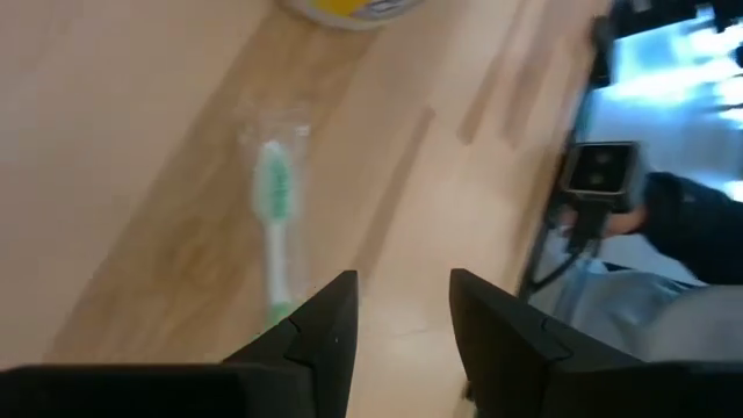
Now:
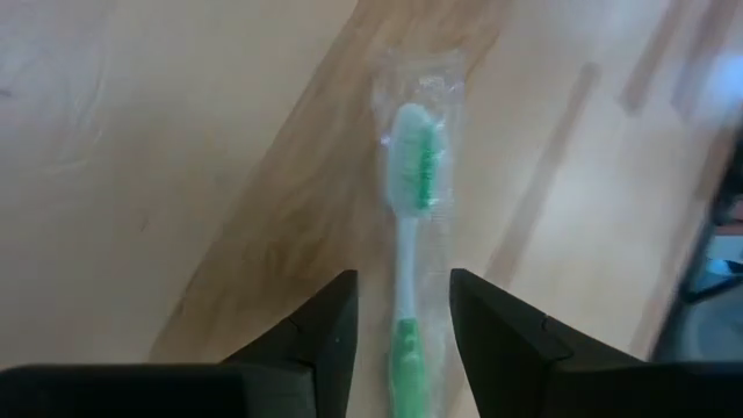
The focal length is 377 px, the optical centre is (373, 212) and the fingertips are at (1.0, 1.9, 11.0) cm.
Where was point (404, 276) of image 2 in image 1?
[274, 269]
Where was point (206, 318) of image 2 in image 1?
[106, 308]
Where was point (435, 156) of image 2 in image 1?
[288, 181]
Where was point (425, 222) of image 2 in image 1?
[288, 229]
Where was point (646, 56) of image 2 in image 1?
[475, 101]
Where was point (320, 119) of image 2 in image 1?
[199, 154]
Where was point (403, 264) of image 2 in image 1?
[273, 258]
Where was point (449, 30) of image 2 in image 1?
[303, 88]
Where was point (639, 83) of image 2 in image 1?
[473, 120]
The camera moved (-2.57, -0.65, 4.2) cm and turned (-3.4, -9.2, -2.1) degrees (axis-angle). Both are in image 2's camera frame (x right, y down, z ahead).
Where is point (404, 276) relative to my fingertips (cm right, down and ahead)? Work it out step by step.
In image 1: (274, 269)
Lens distortion: small
Corrected for the turn = (274, 269) rotated by (3.4, 9.2, 2.1) degrees = (336, 243)
Parallax in x = 336 - 404 = -68 px
Pixels from centre = 336 - 373 = -37 px
Depth = (focal length × move right - pixels from centre × move ahead) / parallax = (377 × (-2.57) - (-37) × 4.2) / (-68) = (-968.89 - (-155.4)) / (-68) = -813.49 / (-68) = 12.0 cm
Right of the camera = (x - centre x) × depth / focal length = (404 - 373) × 12.0 / 377 = 1.0 cm
Down from the camera = (y - centre y) × depth / focal length = (276 - 212) × 12.0 / 377 = 2.0 cm
Offset = (right, down, depth) - fingertips = (1.0, 2.0, 12.0) - (1.0, 1.9, 11.0) = (0.0, 0.1, 1.0) cm
If I closed now, would that point be between the fingertips? maybe
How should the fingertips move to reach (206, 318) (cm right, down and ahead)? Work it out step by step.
In image 1: (106, 308)
Lens distortion: small
Corrected for the turn = (106, 308) rotated by (3.4, 9.2, 2.1) degrees = (188, 269)
Parallax in y = 269 - 318 = -49 px
Pixels from centre = 269 - 212 = 57 px
Depth = (focal length × move down - pixels from centre × move ahead) / parallax = (377 × (-0.65) - 57 × 4.2) / (-49) = (-245.05 - 239.4) / (-49) = -484.45 / (-49) = 9.9 cm
Right of the camera = (x - centre x) × depth / focal length = (206 - 373) × 9.9 / 377 = -4.4 cm
Down from the camera = (y - centre y) × depth / focal length = (318 - 212) × 9.9 / 377 = 2.8 cm
Offset = (right, down, depth) - fingertips = (-4.4, 2.8, 9.9) - (1.0, 1.9, 11.0) = (-5.4, 0.9, -1.1) cm
If I closed now, would that point be between the fingertips? no
